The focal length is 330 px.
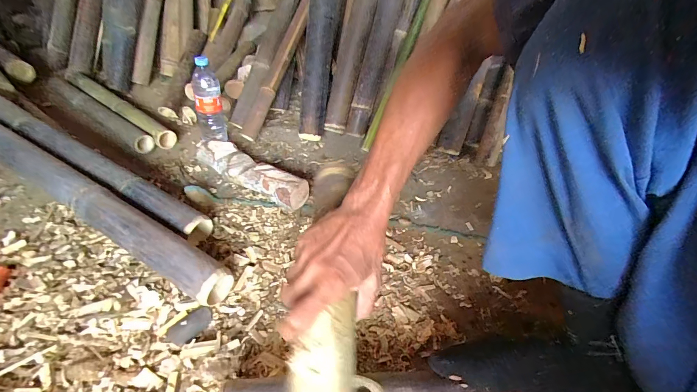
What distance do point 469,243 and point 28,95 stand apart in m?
1.40

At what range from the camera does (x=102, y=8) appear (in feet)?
3.98

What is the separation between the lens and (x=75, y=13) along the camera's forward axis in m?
1.19

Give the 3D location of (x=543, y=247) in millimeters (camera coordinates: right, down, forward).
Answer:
(175, 47, 300)

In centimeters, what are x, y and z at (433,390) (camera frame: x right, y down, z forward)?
(10.5, 24.2, 41.7)

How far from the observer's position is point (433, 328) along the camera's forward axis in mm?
553

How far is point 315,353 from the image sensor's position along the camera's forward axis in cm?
31.7

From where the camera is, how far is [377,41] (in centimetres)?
95.8

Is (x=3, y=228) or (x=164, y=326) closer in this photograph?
(x=164, y=326)

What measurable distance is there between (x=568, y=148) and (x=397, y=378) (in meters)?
0.35

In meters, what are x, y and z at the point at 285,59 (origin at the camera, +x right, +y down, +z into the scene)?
(-0.188, -0.405, 0.992)

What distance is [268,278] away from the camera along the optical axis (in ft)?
2.02

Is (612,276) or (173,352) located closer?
(612,276)

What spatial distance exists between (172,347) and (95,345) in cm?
11.8

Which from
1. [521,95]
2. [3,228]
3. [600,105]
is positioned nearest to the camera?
[600,105]

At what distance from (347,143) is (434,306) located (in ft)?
1.78

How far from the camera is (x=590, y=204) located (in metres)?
0.23

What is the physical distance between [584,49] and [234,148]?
30.15 inches

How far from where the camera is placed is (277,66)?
100.4 centimetres

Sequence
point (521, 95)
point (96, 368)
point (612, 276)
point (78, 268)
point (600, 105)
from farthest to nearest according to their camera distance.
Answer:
point (78, 268)
point (96, 368)
point (612, 276)
point (521, 95)
point (600, 105)

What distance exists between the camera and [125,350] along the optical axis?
0.50 m

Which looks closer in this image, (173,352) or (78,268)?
(173,352)

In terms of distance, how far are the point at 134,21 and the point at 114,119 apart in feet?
1.41
